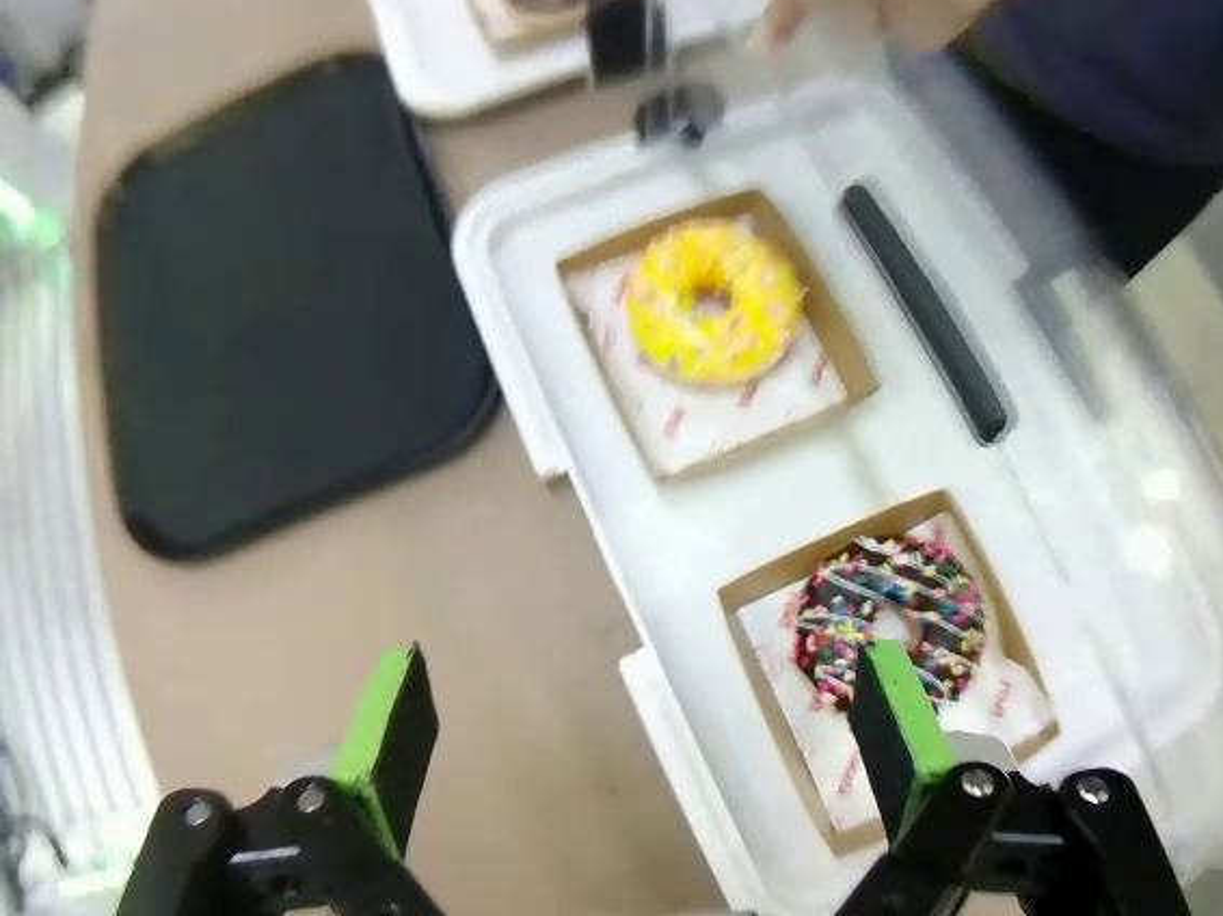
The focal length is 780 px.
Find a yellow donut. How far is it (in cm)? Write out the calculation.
Position in the image: (718, 294)
Edge pixels: (640, 260), (785, 349)
Apparent size = √((785 − 640)² + (349 − 260)²) = 170 px
Actual size ≈ 9.1 cm
Distance from the camera = focal length × actual size ÷ apparent size = 780 × 9.1 ÷ 170 = 41.8 cm
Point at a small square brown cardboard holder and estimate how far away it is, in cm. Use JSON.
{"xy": [899, 517], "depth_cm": 37.6}
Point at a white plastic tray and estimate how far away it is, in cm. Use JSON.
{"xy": [1146, 644], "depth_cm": 38.1}
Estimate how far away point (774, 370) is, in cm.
42.7
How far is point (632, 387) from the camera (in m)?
0.421
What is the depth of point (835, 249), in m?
0.458
